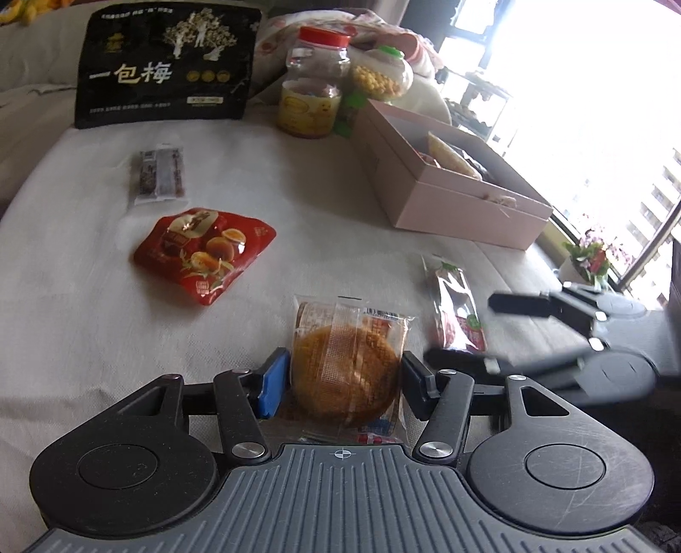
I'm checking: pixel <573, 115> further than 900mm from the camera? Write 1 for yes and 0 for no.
1
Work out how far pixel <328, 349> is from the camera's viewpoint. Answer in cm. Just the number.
13.2
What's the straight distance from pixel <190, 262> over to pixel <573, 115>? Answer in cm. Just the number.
270.9
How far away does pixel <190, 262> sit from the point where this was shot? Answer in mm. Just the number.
172
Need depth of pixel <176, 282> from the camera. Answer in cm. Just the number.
16.5
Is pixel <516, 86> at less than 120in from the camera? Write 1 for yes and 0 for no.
1
